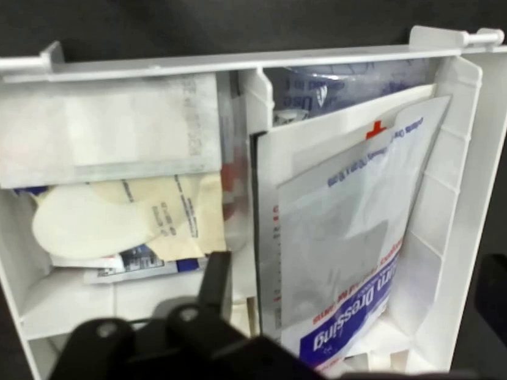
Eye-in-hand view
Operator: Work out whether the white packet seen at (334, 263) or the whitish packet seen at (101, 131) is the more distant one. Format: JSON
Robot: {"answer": "white packet"}
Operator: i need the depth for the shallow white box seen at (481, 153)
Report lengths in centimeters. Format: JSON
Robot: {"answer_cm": 22.7}
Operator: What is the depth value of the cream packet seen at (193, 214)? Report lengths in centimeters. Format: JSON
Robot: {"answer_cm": 19.4}
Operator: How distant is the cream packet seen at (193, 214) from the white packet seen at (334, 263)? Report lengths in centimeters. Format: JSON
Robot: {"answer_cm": 6.7}
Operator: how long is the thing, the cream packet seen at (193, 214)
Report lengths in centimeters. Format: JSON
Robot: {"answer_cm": 7.8}
